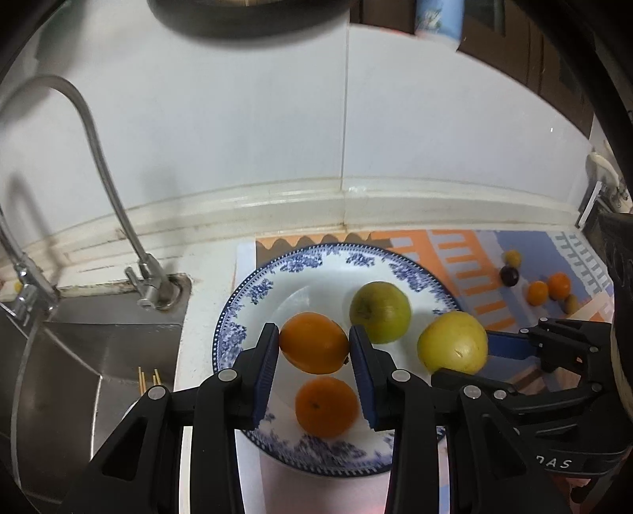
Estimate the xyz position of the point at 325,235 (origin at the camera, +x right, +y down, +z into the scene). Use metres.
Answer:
(0.014, -0.039, 0.281)

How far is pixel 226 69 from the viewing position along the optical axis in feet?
0.546

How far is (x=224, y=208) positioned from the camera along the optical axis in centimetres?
27.0

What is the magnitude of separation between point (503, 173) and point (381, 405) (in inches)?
16.24

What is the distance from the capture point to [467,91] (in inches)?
7.67

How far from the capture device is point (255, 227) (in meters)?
0.292

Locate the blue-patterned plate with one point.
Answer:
(253, 293)

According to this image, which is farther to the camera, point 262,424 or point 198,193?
point 198,193

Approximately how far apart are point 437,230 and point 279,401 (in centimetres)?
28.3

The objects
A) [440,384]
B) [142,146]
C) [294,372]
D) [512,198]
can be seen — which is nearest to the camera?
[440,384]

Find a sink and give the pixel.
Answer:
[59, 356]

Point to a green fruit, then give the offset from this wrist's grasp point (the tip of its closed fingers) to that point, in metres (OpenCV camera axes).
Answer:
[380,311], offset (0.048, -0.004, 0.036)

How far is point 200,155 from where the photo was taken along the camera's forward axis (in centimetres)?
22.9

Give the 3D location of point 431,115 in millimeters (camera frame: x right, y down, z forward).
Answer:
(140, -182, 222)

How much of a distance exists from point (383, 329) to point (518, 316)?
0.622ft

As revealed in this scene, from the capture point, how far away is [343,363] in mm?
119

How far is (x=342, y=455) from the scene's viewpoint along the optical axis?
12.3cm

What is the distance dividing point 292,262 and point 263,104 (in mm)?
168

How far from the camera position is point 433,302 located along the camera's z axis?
0.211 metres
